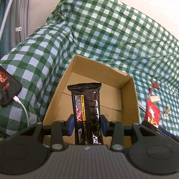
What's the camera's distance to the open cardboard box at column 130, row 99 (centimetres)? I'd estimate 41.0 cm.
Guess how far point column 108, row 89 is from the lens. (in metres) The camera is 0.497 m from point column 108, row 89.
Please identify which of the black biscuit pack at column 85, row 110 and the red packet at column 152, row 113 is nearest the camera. The black biscuit pack is closer.
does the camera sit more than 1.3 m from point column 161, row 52 no
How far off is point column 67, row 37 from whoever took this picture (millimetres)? 525 mm from the camera.
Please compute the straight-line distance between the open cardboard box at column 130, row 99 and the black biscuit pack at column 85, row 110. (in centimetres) Just about 33.0 cm.
